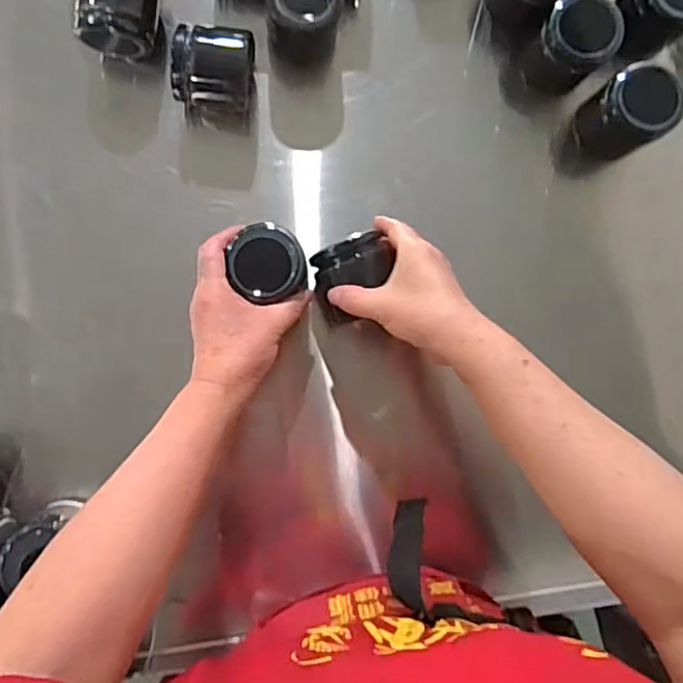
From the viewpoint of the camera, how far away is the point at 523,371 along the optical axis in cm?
40.9

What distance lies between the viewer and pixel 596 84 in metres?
0.564

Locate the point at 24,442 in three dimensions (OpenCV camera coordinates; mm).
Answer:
(-290, 91, 556)

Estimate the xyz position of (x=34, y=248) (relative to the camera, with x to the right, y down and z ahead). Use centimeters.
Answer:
(-27.8, -8.4, 53.5)

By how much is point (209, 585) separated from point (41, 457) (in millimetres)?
195

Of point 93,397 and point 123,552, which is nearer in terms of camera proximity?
point 123,552

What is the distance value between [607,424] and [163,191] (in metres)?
0.409

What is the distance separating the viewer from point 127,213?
54.5cm

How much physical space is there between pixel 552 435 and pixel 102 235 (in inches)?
16.14

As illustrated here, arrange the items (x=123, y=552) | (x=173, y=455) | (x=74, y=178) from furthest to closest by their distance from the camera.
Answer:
1. (x=74, y=178)
2. (x=173, y=455)
3. (x=123, y=552)

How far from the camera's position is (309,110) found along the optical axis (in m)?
0.552

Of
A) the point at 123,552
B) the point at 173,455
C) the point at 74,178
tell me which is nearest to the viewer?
the point at 123,552

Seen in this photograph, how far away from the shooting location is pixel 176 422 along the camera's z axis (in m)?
0.430

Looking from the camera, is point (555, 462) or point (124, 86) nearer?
point (555, 462)

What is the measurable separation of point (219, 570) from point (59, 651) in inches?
10.88

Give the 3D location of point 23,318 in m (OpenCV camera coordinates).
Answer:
(-0.289, -0.022, 0.541)

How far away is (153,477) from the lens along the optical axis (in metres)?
0.402

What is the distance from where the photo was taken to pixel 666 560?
35.8cm

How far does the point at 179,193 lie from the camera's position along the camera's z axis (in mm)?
548

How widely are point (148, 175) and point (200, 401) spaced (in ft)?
0.769

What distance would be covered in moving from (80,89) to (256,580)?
0.489 m

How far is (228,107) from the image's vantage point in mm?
536

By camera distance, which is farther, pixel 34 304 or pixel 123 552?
pixel 34 304
